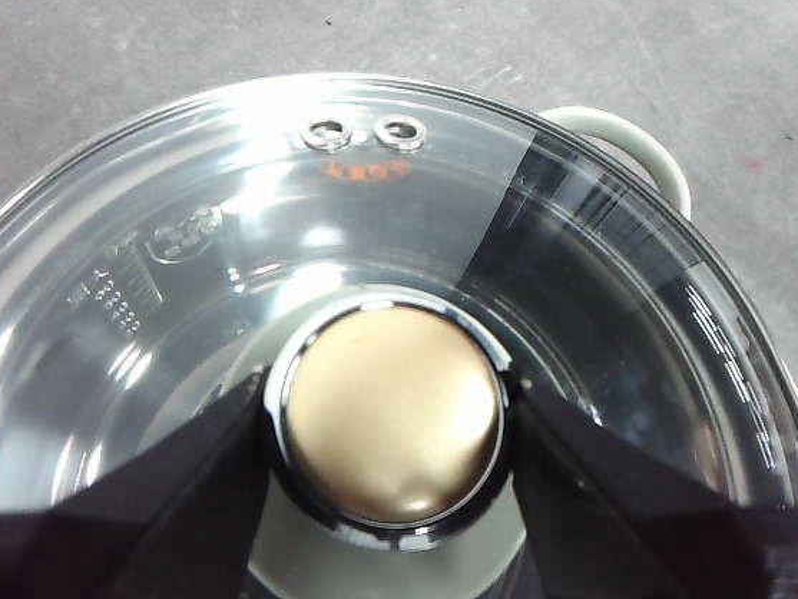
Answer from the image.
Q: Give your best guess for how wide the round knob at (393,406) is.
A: 3.6 centimetres
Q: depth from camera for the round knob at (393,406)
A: 10.9 centimetres
